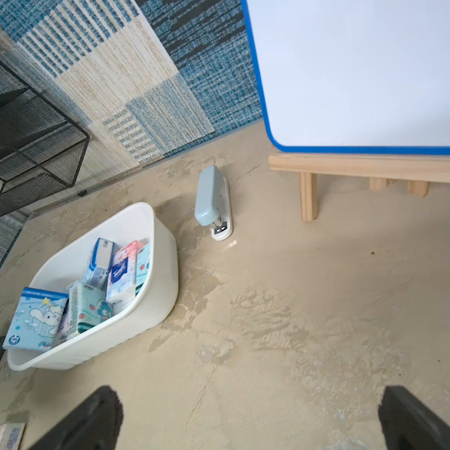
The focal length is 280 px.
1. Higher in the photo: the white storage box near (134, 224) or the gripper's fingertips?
the white storage box near (134, 224)
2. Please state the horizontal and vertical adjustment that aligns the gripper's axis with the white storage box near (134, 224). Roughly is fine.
7 inches left / 3 inches down
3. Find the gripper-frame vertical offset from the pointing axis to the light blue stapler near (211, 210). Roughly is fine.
1 inch down
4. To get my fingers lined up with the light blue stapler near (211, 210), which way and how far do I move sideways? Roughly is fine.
2 inches left
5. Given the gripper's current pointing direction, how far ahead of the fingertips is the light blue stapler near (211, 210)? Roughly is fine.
10 inches
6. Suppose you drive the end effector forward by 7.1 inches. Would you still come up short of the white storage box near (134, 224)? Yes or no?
yes
